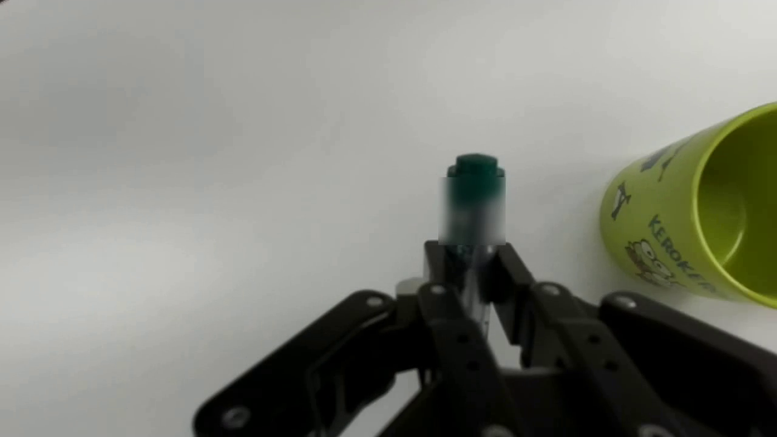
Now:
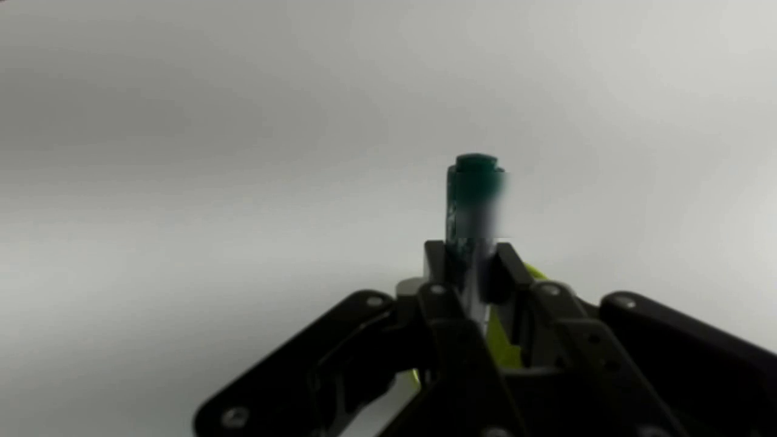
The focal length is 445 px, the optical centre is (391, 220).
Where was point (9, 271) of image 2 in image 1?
[198, 195]
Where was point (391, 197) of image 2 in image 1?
[582, 76]
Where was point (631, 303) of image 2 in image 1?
on the gripper
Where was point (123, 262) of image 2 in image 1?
[304, 177]
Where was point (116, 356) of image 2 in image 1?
[313, 270]
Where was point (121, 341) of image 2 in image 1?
[315, 255]
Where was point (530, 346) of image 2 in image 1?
on the gripper
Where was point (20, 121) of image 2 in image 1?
[180, 44]
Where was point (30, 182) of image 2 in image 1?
[201, 105]
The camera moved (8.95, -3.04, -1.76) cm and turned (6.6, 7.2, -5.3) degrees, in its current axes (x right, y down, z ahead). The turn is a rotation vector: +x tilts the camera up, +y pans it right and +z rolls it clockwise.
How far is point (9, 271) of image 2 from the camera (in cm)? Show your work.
In image 1: (198, 195)
Lens distortion: small
Corrected for the turn = (198, 195) rotated by (-6.6, -7.2, 5.3) degrees = (129, 225)
Shift in x = 129 - 9 = 120 px
Pixels from centre = 129 - 391 = -262 px
Depth = (focal length · move right - pixels from centre · move ahead) / shift = (445 · 8.95 - (-262) · (-1.76)) / 120 = (3982.75 - 461.12) / 120 = 3521.63 / 120 = 29.3 cm
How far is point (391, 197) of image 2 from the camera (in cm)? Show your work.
In image 1: (582, 76)
Lens distortion: small
Corrected for the turn = (582, 76) rotated by (-6.6, -7.2, 5.3) degrees = (524, 150)
Shift in x = 524 - 391 = 133 px
Pixels from centre = 524 - 391 = 133 px
Depth = (focal length · move right - pixels from centre · move ahead) / shift = (445 · 8.95 - 133 · (-1.76)) / 133 = (3982.75 - (-234.08)) / 133 = 4216.83 / 133 = 31.7 cm
